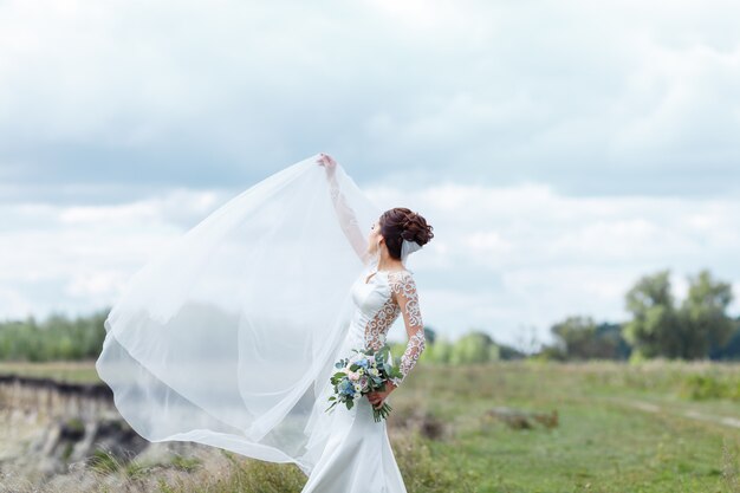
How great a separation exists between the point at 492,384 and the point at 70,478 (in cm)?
2828

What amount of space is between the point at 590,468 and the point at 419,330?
344 inches

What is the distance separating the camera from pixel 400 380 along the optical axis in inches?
302

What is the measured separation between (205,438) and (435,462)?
580 cm

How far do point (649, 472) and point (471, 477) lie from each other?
3051mm

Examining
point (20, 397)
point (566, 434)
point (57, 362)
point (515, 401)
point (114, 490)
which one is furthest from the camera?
point (57, 362)

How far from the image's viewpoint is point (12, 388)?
2592 cm

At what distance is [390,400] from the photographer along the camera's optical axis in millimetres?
26453

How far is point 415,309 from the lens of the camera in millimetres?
7629

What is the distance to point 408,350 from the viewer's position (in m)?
7.71

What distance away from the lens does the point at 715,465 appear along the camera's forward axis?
15.4 metres

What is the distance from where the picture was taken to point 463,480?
1223 centimetres

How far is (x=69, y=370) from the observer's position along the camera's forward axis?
127ft

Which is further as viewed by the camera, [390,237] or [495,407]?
[495,407]

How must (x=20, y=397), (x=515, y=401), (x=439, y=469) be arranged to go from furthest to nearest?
(x=515, y=401) > (x=20, y=397) > (x=439, y=469)

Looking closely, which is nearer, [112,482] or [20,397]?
[112,482]

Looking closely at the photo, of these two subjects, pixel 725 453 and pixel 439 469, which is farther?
pixel 439 469

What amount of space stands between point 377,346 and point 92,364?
3586 centimetres

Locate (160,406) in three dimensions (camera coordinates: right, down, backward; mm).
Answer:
(-1777, 1352, -8727)

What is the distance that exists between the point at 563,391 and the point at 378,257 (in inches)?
1201

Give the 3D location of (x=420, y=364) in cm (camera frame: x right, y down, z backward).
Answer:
(246, 578, -5038)

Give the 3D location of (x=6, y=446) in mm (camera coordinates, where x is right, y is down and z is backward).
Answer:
(-5932, 3260, -16812)

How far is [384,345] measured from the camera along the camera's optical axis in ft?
25.7
